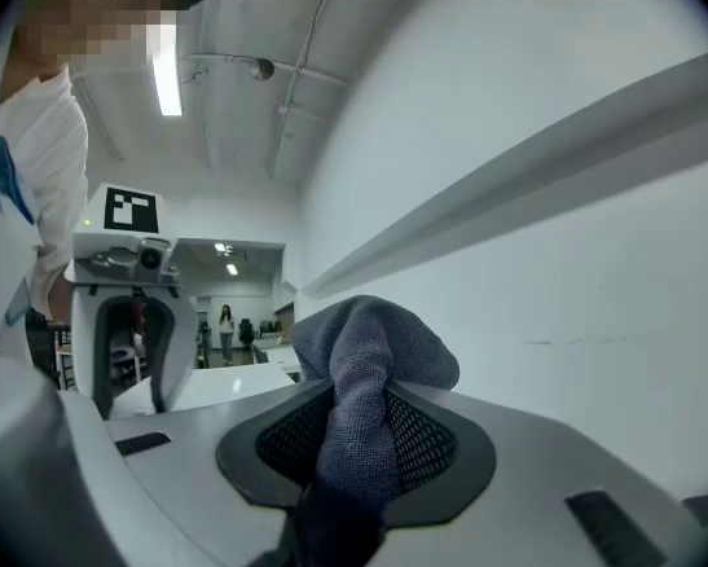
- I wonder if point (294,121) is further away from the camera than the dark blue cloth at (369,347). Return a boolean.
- true
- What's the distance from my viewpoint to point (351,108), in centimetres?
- 118.5 cm
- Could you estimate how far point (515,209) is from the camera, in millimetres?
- 470 mm
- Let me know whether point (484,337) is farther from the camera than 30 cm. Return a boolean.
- true
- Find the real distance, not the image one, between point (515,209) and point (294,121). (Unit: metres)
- 2.182 m
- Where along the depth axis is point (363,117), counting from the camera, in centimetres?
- 102.5 cm
